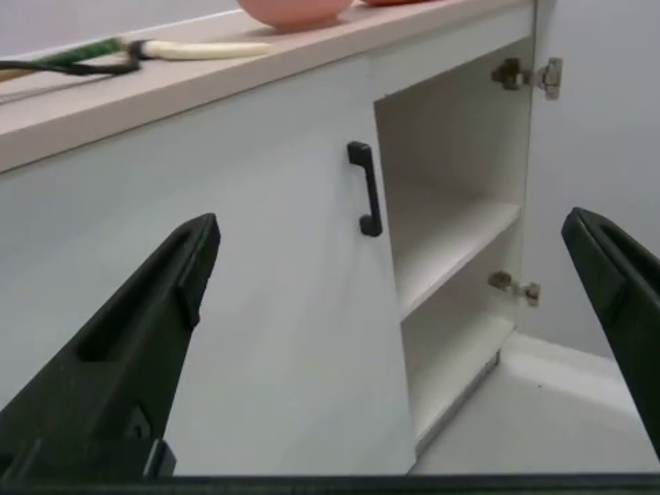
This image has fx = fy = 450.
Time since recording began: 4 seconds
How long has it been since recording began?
It has been 4 seconds since recording began.
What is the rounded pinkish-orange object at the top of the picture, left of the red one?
A bowl or similar rounded container
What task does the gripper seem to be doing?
Opening or closing a cabinet door
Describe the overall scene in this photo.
A white cabinet with a light pinkish countertop stands between the two dark fingers of a gripper. One door with a black handle is closed, while the door on the right is open, showing empty shelves and metal hinges. A few long thin items and rounded pinkish-orange and red objects sit on the countertop.
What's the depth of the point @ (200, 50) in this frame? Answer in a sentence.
Relative to the camera, the point @ (200, 50) sits at a depth of 37.7 centimeters.
